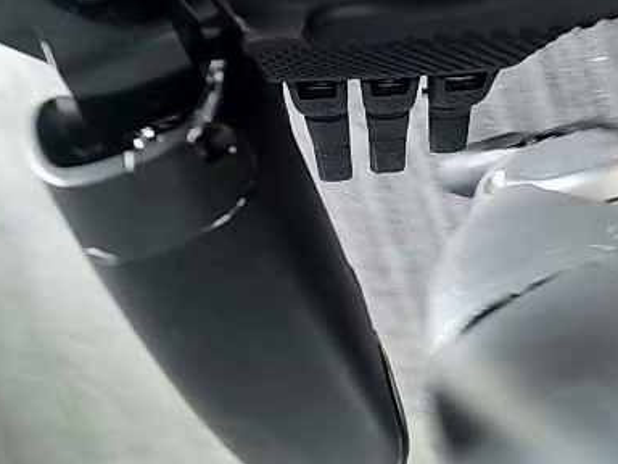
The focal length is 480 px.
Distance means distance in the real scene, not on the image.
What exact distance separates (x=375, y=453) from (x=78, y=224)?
0.254 feet

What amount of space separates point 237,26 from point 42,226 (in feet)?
3.600

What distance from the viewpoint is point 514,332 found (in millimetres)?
163

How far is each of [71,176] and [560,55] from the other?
0.598m

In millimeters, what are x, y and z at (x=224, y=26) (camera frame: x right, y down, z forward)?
(-11, -26, 62)

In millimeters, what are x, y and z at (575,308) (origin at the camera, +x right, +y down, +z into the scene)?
(91, 26, 162)

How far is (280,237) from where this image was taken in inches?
2.90

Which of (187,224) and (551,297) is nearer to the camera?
(187,224)

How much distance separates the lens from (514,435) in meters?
0.136

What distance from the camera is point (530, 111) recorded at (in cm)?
55.9

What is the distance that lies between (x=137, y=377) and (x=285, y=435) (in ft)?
3.208

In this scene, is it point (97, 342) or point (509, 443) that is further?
point (97, 342)

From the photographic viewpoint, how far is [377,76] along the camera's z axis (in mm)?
78

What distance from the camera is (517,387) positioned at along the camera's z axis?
146 mm

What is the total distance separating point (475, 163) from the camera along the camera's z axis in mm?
575

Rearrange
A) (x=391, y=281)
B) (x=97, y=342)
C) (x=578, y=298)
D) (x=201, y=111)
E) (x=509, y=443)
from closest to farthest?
(x=201, y=111) → (x=509, y=443) → (x=578, y=298) → (x=391, y=281) → (x=97, y=342)

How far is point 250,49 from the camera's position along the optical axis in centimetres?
6.7

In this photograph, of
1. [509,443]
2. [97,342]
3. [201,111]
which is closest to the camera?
[201,111]

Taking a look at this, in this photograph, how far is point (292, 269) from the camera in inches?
3.00

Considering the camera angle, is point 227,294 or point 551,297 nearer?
point 227,294

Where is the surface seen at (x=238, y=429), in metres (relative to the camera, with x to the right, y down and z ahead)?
(-0.013, 0.038, 0.096)

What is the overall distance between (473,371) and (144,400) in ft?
3.135

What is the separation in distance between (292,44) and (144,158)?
0.97 inches
